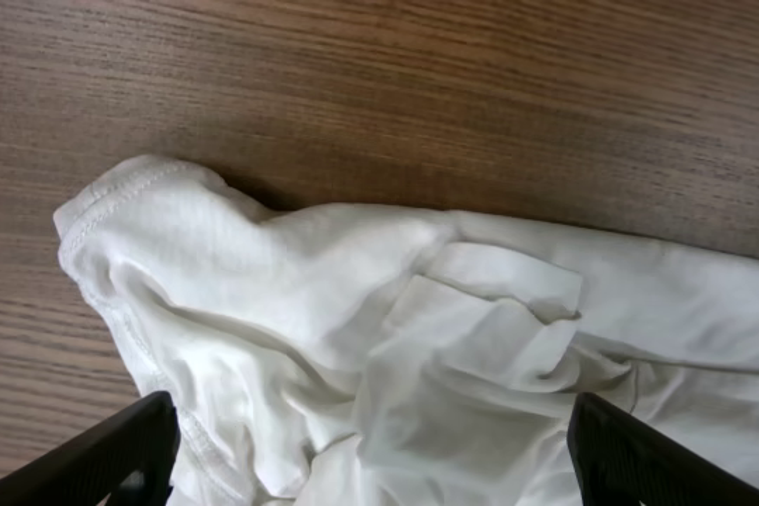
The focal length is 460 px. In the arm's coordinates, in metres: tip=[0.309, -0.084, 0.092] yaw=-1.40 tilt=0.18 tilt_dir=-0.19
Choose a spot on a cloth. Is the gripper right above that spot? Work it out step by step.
Cloth: at (371, 342)
Spot straight below the gripper: (361, 278)
Gap right in the image: about 0.004 m
Gap up in the image: about -0.028 m
Image right, in the arm's axes = (cos(yaw), sin(yaw)) = (cos(-1.40), sin(-1.40)) = (0.170, -0.985)
Image up, in the arm's axes = (-sin(yaw), cos(yaw)) = (0.985, 0.170)
Move = gap right * image right + gap up * image up = 0.004 * (0.170, -0.985) + (-0.028) * (0.985, 0.170) = (-0.027, -0.009) m
Target = tip + move = (0.309, -0.084) + (-0.027, -0.009) = (0.282, -0.093) m
Distance to move = sqrt((-0.027)^2 + (-0.009)^2) = 0.028 m
Lined up (within 0.02 m)? 0.028 >= 0.02, so no
